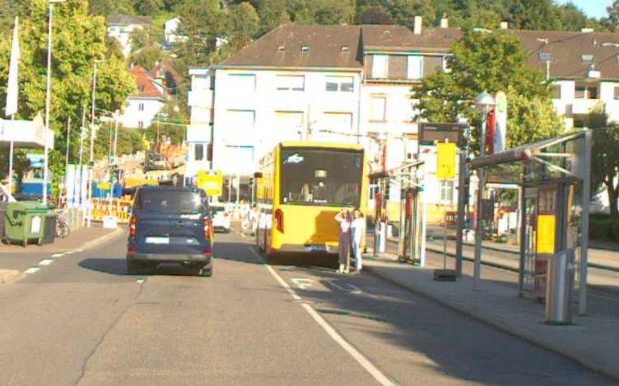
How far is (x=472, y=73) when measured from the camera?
75.0m

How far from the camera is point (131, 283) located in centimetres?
2677

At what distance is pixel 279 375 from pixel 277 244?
22528 mm

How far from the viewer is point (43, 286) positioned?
84.6 ft

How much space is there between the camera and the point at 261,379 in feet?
40.3

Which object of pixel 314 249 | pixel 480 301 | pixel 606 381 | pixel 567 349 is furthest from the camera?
pixel 314 249

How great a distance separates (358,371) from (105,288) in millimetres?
13112

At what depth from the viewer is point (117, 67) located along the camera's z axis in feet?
255

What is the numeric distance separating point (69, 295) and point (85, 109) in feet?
182

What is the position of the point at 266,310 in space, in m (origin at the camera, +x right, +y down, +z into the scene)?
(-0.70, 1.79, 20.87)

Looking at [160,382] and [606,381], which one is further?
[606,381]

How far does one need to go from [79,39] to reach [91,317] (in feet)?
199

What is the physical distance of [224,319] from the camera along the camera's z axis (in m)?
18.9

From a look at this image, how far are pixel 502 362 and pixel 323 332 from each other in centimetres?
318

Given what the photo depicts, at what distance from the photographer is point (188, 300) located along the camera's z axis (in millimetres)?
22521

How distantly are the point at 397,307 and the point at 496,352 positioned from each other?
21.7 feet

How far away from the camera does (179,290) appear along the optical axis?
25133 mm

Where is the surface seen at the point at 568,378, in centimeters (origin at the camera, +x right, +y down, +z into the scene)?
(263, 180, 1342)

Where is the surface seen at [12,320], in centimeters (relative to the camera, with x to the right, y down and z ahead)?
(-423, 174, 1830)

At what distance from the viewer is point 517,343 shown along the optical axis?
17.1 metres

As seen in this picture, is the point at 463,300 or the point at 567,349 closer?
the point at 567,349

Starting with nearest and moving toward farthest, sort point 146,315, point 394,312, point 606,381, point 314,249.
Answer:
1. point 606,381
2. point 146,315
3. point 394,312
4. point 314,249

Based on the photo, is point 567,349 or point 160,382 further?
point 567,349
